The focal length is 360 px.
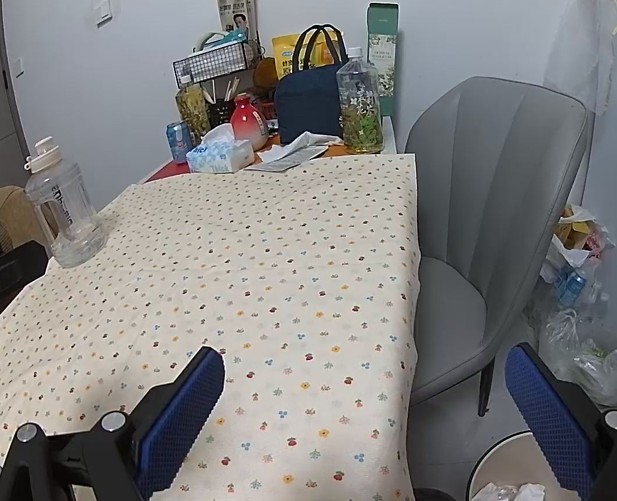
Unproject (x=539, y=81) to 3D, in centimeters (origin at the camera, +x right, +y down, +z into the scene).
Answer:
(73.7, -56.3, 89.0)

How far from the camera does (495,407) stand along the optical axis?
0.910 m

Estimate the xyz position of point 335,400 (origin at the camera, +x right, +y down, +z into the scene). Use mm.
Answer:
(19, 125, 277)

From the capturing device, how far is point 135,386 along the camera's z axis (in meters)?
0.319

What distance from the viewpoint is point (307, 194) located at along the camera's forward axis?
60.9 cm

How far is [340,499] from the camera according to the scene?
0.671 ft

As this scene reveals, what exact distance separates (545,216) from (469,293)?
327mm

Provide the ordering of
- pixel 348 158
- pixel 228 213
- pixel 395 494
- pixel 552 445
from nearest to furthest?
pixel 552 445 → pixel 395 494 → pixel 228 213 → pixel 348 158

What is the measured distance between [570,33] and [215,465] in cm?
133.8

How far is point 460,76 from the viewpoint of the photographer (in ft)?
3.149

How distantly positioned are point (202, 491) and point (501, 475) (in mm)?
618

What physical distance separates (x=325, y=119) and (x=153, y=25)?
0.852m

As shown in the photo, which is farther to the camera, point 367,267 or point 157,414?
point 367,267

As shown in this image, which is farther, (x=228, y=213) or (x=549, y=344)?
(x=549, y=344)

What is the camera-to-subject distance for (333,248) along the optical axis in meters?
0.461

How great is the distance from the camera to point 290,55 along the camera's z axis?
2.929 feet

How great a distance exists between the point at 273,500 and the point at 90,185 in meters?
1.708

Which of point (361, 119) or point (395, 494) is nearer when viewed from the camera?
point (395, 494)

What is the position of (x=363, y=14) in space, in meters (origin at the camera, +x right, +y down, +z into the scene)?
(0.144, -0.729, 0.916)

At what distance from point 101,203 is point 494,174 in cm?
164.7

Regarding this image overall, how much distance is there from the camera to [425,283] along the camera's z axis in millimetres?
808

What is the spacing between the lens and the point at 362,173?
25.48 inches

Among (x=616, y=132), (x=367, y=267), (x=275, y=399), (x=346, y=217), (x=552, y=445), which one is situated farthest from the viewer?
(x=616, y=132)
